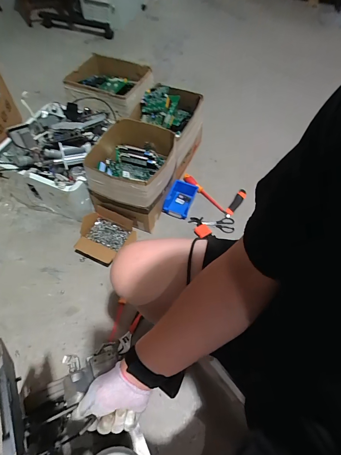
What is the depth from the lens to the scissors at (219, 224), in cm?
109.0
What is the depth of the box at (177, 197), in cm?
112.3
